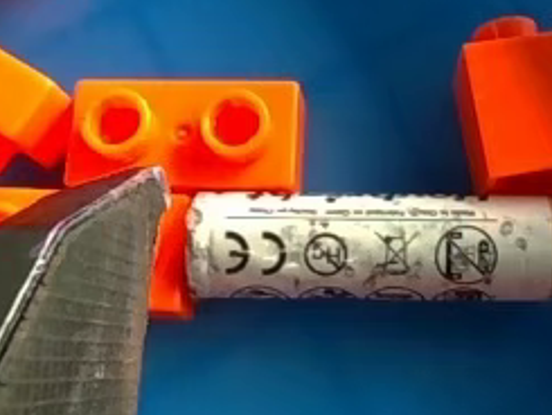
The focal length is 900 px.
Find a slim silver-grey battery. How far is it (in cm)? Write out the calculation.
Pixel: (257, 242)
Edge pixels: (373, 298), (374, 196)
Size in pixels = sqrt((374 - 373)^2 + (298 - 196)^2) = 102 px
Real size: about 1.3 cm
Distance from the camera = focal length * real size / size in pixels = 900 * 1.3 / 102 = 11.5 cm
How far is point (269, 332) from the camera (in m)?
0.115
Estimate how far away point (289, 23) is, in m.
0.131
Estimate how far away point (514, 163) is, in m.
0.112
